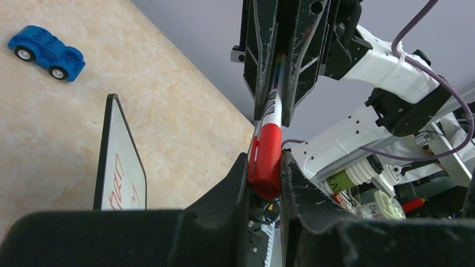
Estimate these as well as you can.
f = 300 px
Input: For a 0.07 meters opening, is the blue toy car narrow enough? Answer yes or no.
Output: Yes
